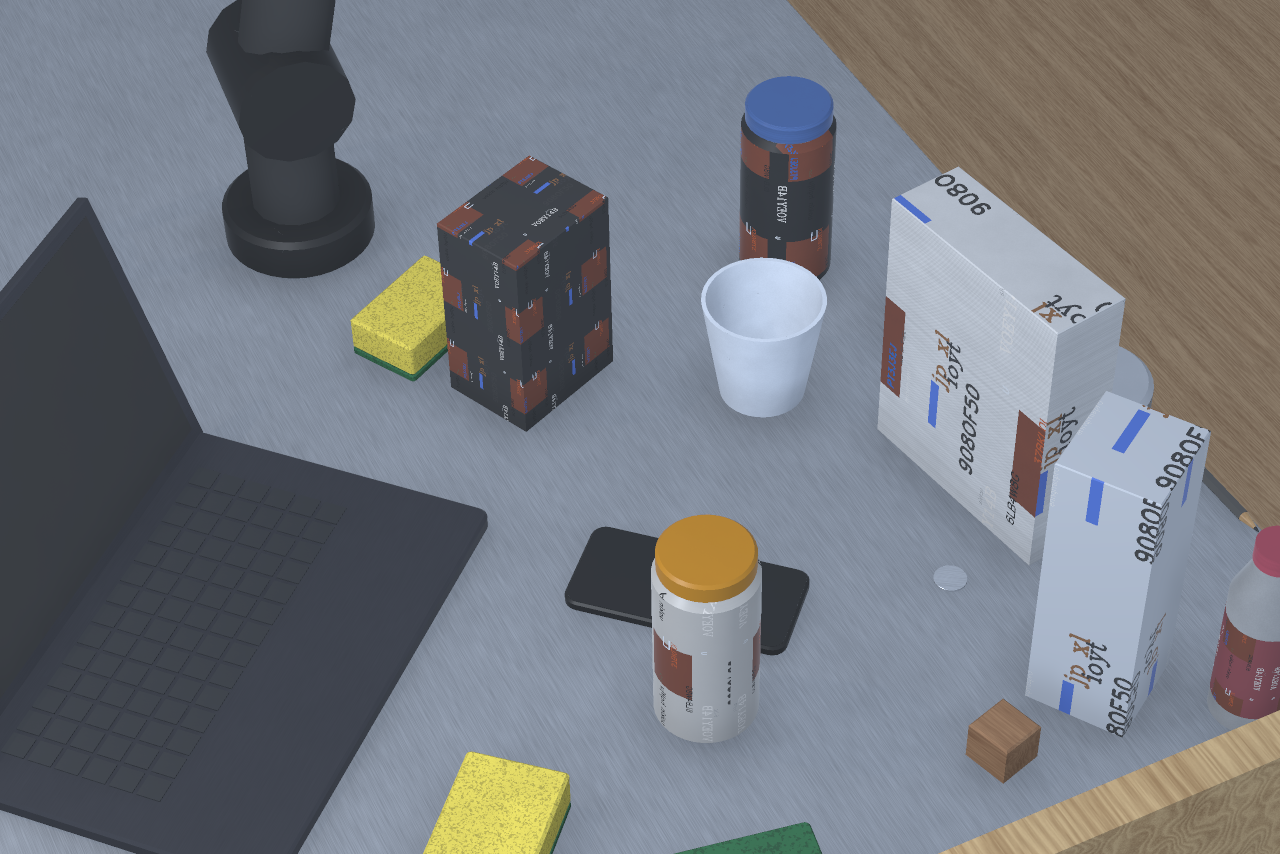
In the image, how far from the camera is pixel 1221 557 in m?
1.822

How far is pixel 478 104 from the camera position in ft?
7.148

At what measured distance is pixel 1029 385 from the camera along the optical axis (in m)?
1.724

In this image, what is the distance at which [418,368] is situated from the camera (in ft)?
6.394

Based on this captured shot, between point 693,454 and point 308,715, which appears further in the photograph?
point 693,454

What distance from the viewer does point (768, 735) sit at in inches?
67.75

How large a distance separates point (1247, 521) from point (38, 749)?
31.46 inches

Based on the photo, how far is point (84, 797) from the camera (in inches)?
66.11

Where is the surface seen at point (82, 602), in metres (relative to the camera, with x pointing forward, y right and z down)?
(1.793, -0.362, 0.114)

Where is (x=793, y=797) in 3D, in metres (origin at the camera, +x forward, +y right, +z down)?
(1.686, 0.094, 0.226)

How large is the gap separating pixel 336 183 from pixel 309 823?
0.556 metres

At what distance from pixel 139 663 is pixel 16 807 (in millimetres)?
128

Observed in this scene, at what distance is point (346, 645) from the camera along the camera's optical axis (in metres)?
1.763

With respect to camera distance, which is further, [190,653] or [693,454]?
[693,454]

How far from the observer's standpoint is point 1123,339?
290.3 centimetres

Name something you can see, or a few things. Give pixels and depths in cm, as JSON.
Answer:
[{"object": "cup", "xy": [763, 314], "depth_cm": 193.9}, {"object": "sponge", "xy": [405, 322], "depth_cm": 194.9}]

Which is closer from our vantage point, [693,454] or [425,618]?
[425,618]

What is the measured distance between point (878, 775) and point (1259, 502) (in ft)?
3.752
